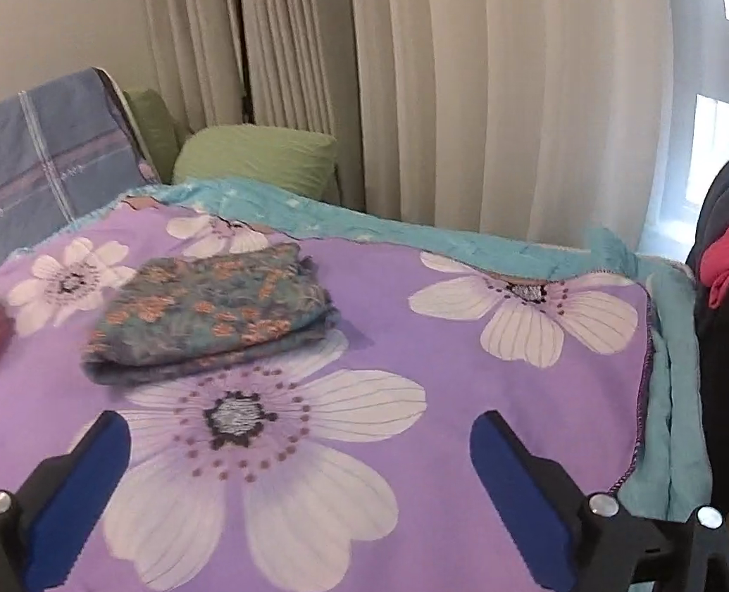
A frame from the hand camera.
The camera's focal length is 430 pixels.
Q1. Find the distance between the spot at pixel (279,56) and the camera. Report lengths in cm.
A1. 98.7

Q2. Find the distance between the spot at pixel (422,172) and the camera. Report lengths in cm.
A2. 100.3

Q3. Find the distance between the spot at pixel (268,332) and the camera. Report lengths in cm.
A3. 34.1

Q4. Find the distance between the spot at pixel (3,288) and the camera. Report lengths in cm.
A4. 55.9

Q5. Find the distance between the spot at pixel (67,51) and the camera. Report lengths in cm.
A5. 102.8

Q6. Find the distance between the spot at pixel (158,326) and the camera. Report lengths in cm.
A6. 34.4

